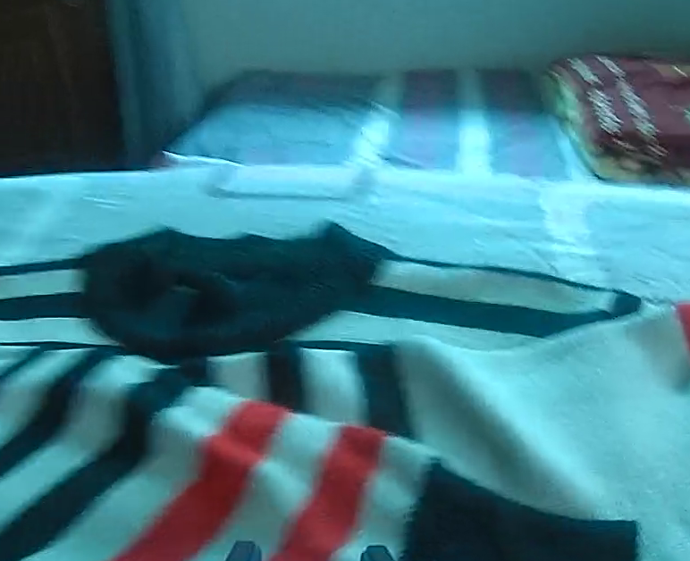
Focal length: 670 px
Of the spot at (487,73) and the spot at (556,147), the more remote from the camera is the spot at (487,73).
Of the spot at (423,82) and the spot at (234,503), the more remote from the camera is the spot at (423,82).
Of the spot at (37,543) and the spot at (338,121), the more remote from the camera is the spot at (338,121).
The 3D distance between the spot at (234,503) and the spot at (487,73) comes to 5.6 ft.
